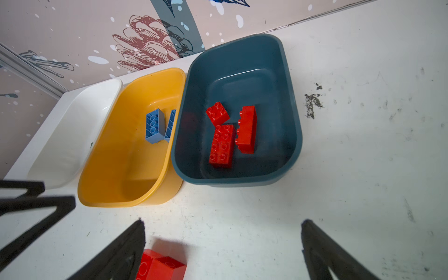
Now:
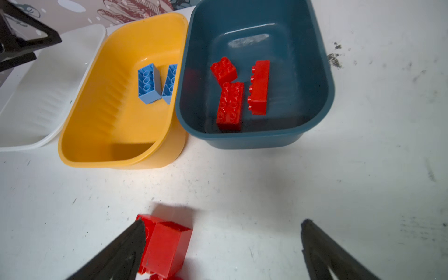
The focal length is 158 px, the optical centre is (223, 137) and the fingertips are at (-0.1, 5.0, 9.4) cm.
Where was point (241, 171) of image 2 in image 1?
[231, 208]
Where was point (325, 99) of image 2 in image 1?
[295, 144]
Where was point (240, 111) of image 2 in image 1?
[229, 152]
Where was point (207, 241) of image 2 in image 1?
[199, 277]
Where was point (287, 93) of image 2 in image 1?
[273, 133]
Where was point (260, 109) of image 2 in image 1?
[248, 149]
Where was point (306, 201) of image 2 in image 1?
[290, 239]
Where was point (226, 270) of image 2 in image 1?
out of view
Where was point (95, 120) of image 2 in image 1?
[109, 160]
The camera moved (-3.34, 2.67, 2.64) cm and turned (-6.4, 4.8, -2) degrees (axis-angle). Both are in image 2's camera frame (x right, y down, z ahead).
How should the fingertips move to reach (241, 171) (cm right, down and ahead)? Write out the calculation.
Same point in image 1: (231, 208)
Lens distortion: small
Corrected for the turn = (231, 208) rotated by (6.4, -4.8, 2) degrees = (216, 188)
Disparity in x = 216 − 241 = -25 px
Pixels from centre = 216 − 223 = -7 px
Depth = (focal length × move right − pixels from centre × move ahead) ÷ disparity = (158 × (-3.34) − (-7) × 2.64) ÷ (-25) = (-527.72 − (-18.48)) ÷ (-25) = -509.24 ÷ (-25) = 20.4 cm
Right of the camera ≈ 2.4 cm
Down from the camera ≈ 4.1 cm
Offset = (right, down, depth) − fingertips = (2.4, 4.1, 20.4) − (-0.1, 5.0, 9.4) = (2.5, -0.9, 11.0) cm
Would closing now pinch that exact spot? no
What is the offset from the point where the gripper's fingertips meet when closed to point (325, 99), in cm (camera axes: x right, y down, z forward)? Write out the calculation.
Same point in image 1: (295, 144)
Lens distortion: small
Corrected for the turn = (295, 144) rotated by (6.4, -4.8, 2) degrees = (280, 129)
Disparity in x = 280 − 325 = -45 px
Pixels from centre = 280 − 223 = 57 px
Depth = (focal length × move right − pixels from centre × move ahead) ÷ disparity = (158 × (-3.34) − 57 × 2.64) ÷ (-45) = (-527.72 − 150.48) ÷ (-45) = -678.2 ÷ (-45) = 15.1 cm
Right of the camera ≈ 9.8 cm
Down from the camera ≈ -3.4 cm
Offset = (right, down, depth) − fingertips = (9.8, -3.4, 15.1) − (-0.1, 5.0, 9.4) = (9.9, -8.4, 5.7) cm
Would closing now pinch that exact spot? no
